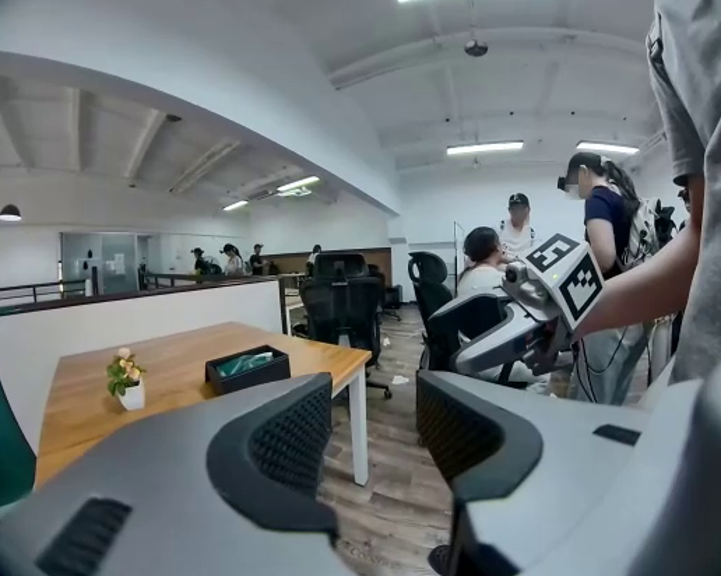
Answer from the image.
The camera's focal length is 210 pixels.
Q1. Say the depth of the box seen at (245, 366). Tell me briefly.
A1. Maybe 0.54 metres.

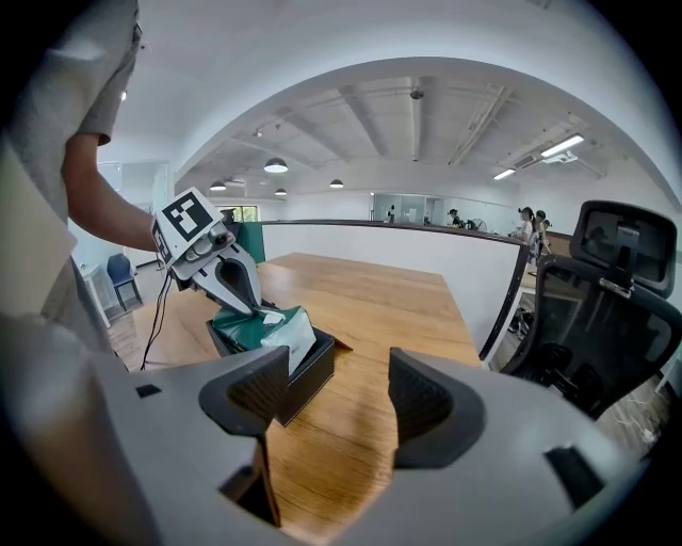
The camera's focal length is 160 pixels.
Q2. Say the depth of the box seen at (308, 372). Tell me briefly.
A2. Maybe 0.20 metres.

